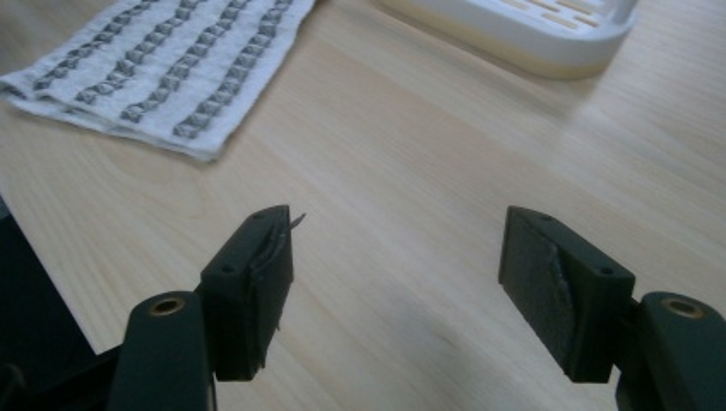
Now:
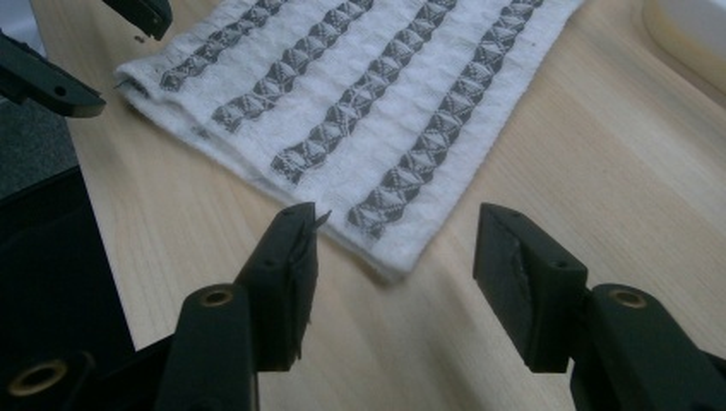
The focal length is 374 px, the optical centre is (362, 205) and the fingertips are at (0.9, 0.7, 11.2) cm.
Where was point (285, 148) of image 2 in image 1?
[128, 105]
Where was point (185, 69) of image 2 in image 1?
[52, 76]
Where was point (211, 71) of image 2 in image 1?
[71, 73]
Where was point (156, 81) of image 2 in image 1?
[29, 86]
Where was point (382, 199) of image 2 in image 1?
[196, 119]
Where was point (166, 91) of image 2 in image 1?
[38, 90]
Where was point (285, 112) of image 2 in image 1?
[129, 88]
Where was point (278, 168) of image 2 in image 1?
[125, 118]
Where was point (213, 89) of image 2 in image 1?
[74, 83]
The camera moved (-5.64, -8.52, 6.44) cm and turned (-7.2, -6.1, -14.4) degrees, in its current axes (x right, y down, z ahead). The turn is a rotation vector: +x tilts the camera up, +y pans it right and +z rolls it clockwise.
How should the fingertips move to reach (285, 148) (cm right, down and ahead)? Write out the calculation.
In image 1: (128, 105)
Lens distortion: small
Without the rotation = (128, 105) rotated by (7.2, 6.1, 14.4) degrees = (207, 9)
Disparity in y = 9 − 148 = -139 px
Pixels from centre = 9 − 205 = -196 px
Depth = (focal length × move down − pixels from centre × move ahead) / disparity = (374 × (-8.52) − (-196) × 6.44) / (-139) = (-3186.48 − (-1262.24)) / (-139) = -1924.24 / (-139) = 13.8 cm
Right of the camera = (x − centre x) × depth / focal length = (285 − 362) × 13.8 / 374 = -2.8 cm
Down from the camera = (y − centre y) × depth / focal length = (148 − 205) × 13.8 / 374 = -2.1 cm
Offset = (right, down, depth) − fingertips = (-2.8, -2.1, 13.8) − (0.9, 0.7, 11.2) = (-3.7, -2.8, 2.6) cm
Between the fingers? no
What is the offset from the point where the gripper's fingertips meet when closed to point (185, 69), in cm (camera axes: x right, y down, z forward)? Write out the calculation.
In image 1: (52, 76)
Lens distortion: small
Without the rotation = (52, 76) rotated by (7.2, 6.1, 14.4) degrees = (143, -36)
Disparity in y = -36 − 69 = -105 px
Pixels from centre = -36 − 205 = -241 px
Depth = (focal length × move down − pixels from centre × move ahead) / disparity = (374 × (-8.52) − (-241) × 6.44) / (-105) = (-3186.48 − (-1552.04)) / (-105) = -1634.44 / (-105) = 15.6 cm
Right of the camera = (x − centre x) × depth / focal length = (185 − 362) × 15.6 / 374 = -7.4 cm
Down from the camera = (y − centre y) × depth / focal length = (69 − 205) × 15.6 / 374 = -5.7 cm
Offset = (right, down, depth) − fingertips = (-7.4, -5.7, 15.6) − (0.9, 0.7, 11.2) = (-8.3, -6.4, 4.4) cm
Between the fingers? no
